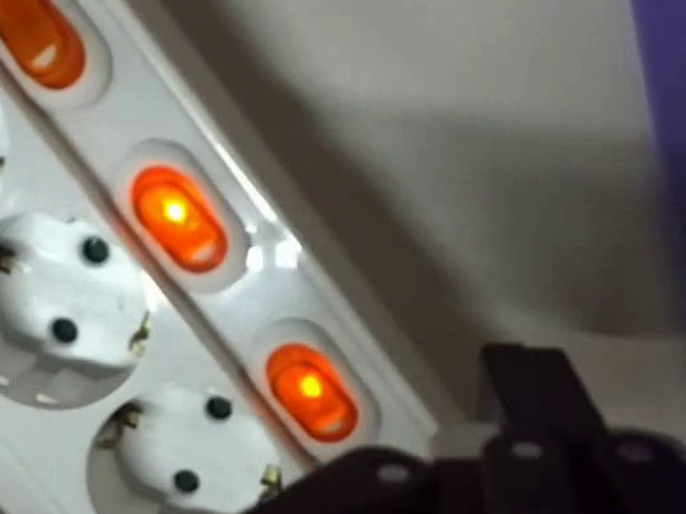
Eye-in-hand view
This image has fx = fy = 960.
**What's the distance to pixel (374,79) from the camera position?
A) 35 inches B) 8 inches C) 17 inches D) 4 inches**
B

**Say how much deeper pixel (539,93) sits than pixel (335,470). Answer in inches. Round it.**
3 inches.

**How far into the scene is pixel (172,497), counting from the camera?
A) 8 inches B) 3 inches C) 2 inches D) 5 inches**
A

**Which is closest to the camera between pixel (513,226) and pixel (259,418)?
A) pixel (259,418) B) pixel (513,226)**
A

